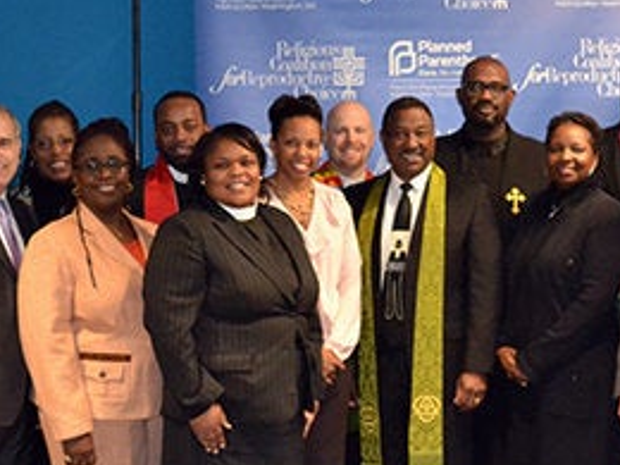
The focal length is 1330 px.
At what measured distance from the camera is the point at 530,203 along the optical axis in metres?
4.26

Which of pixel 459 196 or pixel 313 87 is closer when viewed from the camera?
pixel 459 196

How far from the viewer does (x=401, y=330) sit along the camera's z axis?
13.8 ft

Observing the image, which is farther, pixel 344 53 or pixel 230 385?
pixel 344 53

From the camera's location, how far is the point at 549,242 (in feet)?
13.5

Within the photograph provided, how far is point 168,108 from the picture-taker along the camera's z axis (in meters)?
4.68

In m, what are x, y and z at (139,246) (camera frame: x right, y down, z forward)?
(-0.50, 0.04, 3.95)

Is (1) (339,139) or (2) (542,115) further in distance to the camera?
(2) (542,115)

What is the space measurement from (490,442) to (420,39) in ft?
6.62

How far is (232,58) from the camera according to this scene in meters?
5.68

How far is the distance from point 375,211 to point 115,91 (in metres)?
2.00

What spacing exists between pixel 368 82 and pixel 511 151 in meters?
1.31

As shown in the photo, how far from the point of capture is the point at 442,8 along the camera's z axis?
5.63m

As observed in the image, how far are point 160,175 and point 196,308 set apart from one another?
42.0 inches

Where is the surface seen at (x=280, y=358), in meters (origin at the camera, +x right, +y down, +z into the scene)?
(-0.08, 0.35, 3.73)

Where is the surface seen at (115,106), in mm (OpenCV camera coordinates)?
(-845, -551, 5932)

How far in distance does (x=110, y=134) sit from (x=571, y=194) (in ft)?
4.64

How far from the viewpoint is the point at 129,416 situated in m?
3.84

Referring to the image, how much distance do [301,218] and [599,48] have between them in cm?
202

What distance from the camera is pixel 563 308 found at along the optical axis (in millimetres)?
4066

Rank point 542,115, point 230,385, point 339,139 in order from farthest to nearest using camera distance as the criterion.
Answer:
point 542,115 > point 339,139 > point 230,385

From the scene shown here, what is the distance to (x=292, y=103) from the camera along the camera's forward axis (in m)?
4.13

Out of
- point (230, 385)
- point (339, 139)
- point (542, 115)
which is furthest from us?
point (542, 115)
